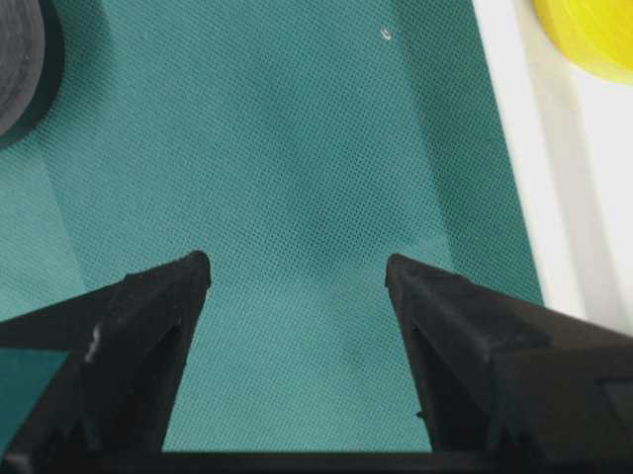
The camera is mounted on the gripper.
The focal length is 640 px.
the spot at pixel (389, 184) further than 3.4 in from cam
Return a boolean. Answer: true
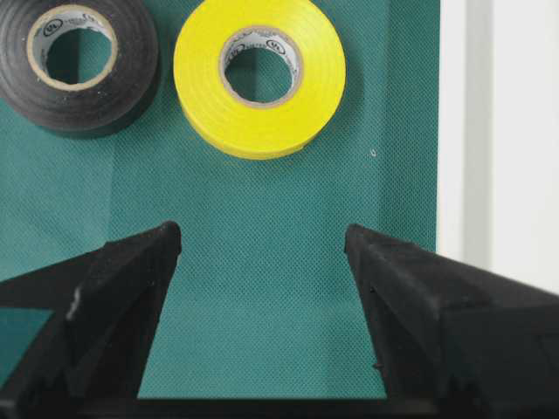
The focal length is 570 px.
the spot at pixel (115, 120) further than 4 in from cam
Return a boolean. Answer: true
